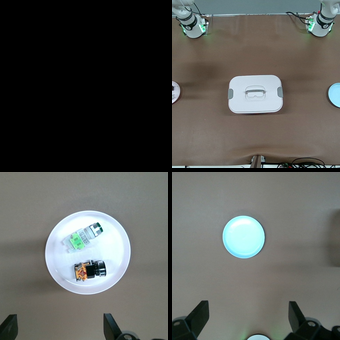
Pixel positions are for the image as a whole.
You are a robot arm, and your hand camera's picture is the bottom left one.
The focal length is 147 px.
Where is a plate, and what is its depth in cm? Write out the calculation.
Pixel: (114, 247)
Edges: (45, 252), (130, 252)
Apparent span = 130 - 45 = 85 px
Real span ≈ 18.4 cm
Depth = focal length · real span / apparent span = 147 · 18.4 / 85 = 31.8 cm
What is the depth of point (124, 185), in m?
0.296
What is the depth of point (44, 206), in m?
0.307
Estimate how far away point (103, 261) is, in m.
0.323
